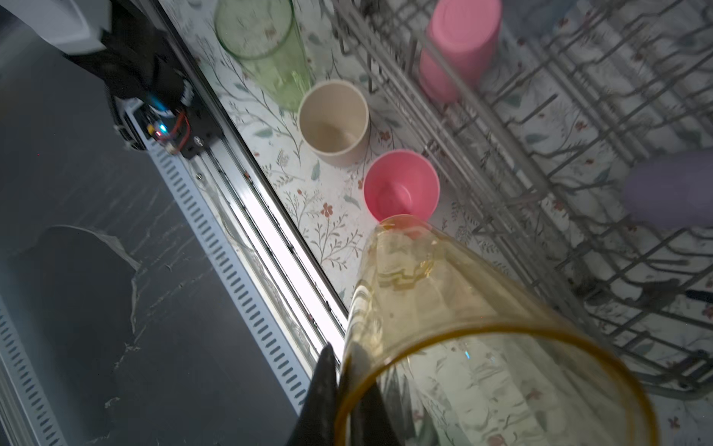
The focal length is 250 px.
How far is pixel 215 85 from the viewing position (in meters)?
0.399

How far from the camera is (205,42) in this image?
1.325 feet

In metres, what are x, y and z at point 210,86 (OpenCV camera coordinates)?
(-0.240, -0.207, 0.401)

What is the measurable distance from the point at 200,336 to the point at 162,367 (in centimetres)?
7.3

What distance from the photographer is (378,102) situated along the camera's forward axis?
1.250 ft

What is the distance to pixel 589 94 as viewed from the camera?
0.360 m

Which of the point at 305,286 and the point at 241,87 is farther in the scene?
the point at 241,87

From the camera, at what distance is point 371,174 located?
11.06 inches

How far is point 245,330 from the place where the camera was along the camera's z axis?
37.2cm

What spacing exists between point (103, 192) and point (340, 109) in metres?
0.412

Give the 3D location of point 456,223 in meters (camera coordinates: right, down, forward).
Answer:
(0.139, 0.000, 0.362)

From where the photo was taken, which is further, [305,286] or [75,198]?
[75,198]

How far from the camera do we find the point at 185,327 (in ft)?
1.239

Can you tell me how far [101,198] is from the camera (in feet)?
1.307

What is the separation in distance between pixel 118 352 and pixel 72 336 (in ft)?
0.274

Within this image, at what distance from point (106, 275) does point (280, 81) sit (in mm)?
399
